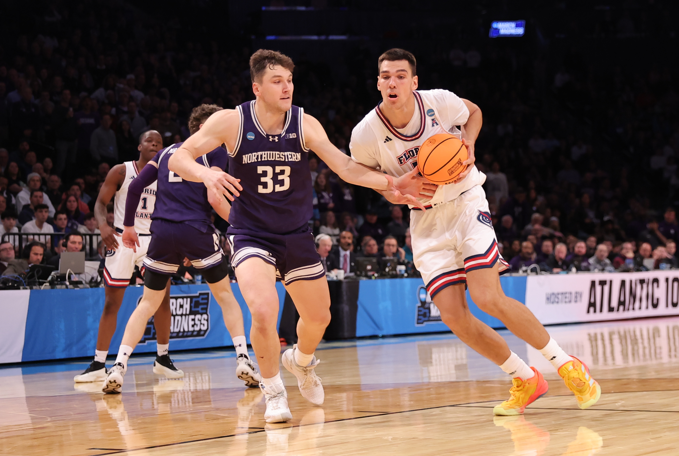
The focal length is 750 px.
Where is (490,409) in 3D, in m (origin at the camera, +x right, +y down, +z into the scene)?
(1.01, 1.22, 5.03)

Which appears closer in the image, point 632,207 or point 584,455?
point 584,455

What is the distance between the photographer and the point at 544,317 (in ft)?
41.7

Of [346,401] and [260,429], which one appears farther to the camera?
[346,401]

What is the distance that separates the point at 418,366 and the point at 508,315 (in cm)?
304

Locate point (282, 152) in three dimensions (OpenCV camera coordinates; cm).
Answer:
(-37, -49, 489)

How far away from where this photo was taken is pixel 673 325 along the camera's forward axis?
12.2 metres

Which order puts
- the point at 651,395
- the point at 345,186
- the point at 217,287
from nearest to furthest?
the point at 651,395
the point at 217,287
the point at 345,186

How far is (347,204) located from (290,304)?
5.11m

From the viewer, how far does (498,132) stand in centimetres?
2100

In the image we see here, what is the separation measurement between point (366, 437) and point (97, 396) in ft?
9.21

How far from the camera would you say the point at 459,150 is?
4.79 metres

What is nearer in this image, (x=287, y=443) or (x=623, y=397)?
(x=287, y=443)

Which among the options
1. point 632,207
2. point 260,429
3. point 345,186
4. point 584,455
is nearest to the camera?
point 584,455

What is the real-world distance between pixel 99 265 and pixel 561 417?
7.14 m

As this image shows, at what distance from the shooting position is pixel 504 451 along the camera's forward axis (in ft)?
12.1

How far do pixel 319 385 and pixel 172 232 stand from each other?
2.05 m

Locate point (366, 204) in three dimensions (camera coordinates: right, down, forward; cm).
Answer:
(58, -48, 1572)

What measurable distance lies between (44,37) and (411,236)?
1255 cm

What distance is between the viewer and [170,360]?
7.39m

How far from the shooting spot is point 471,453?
366cm

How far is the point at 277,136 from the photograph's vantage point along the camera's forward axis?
4.90 meters

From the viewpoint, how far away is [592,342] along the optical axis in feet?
32.0
